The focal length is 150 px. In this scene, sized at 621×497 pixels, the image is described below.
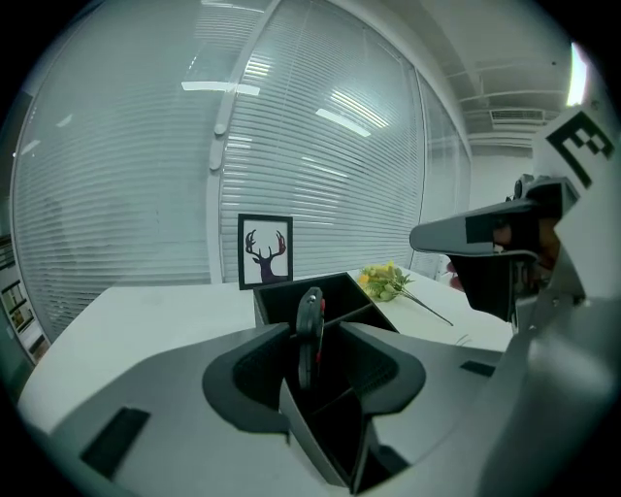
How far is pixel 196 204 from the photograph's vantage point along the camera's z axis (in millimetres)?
319

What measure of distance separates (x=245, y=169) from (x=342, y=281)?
385 millimetres

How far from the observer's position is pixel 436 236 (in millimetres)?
95

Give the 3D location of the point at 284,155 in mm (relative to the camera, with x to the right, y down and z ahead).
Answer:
(-84, -286, 395)

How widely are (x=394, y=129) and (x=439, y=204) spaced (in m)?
0.770

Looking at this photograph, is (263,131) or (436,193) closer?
(263,131)

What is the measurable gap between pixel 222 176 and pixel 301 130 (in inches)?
11.15

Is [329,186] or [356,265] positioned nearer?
[329,186]

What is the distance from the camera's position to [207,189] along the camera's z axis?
1.032 ft

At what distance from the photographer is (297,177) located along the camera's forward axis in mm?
431

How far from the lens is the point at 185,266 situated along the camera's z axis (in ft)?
1.115

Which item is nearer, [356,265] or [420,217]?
[356,265]

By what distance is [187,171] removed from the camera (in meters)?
0.286

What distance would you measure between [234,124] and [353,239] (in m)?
0.577

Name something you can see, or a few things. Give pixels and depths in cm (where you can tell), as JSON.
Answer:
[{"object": "slim dark remote control", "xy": [310, 330], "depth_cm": 8.6}, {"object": "box", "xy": [290, 291]}]

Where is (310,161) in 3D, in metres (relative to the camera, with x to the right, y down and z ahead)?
(-0.005, -0.290, 0.437)

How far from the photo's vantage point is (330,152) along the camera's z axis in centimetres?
45.9

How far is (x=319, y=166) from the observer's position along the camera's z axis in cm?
45.5
